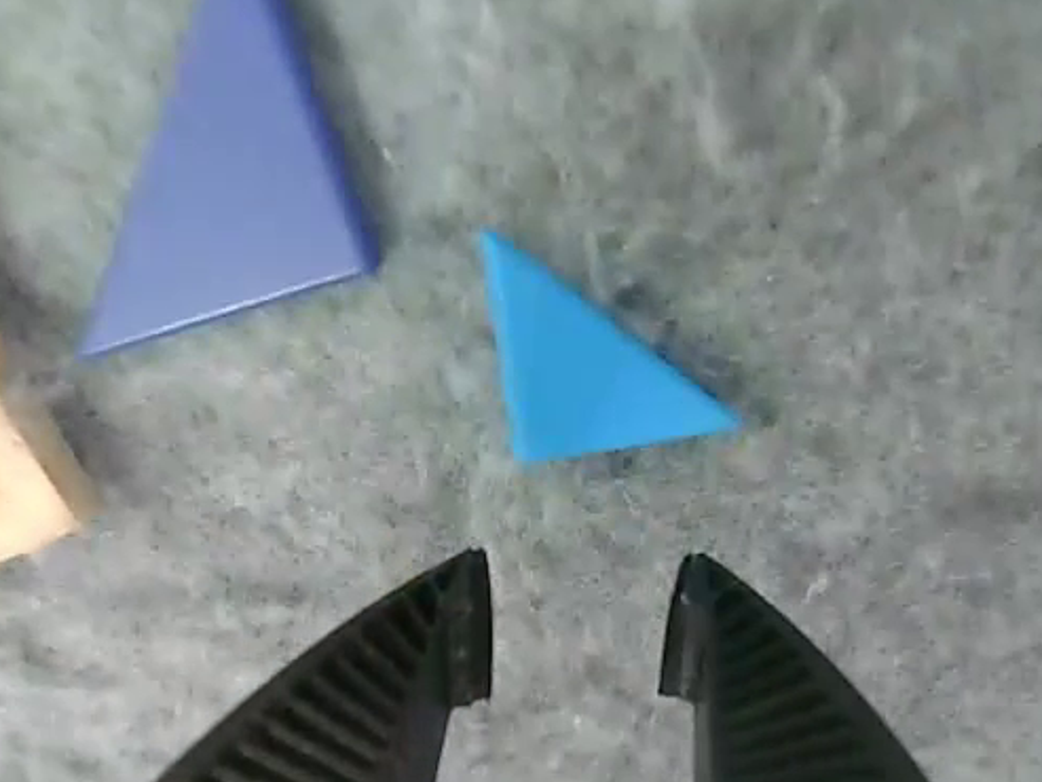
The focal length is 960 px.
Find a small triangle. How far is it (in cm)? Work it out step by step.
Position in the image: (586, 387)
Edges: (516, 453), (615, 324)
Apparent span = sqrt((615 - 516)^2 + (453 - 324)^2) = 163 px
Actual span: about 2.4 cm
Distance from the camera = focal length * actual span / apparent span = 960 * 2.4 / 163 = 14.1 cm
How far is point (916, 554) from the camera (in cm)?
15.6
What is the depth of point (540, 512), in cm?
15.6
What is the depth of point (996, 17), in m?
0.129
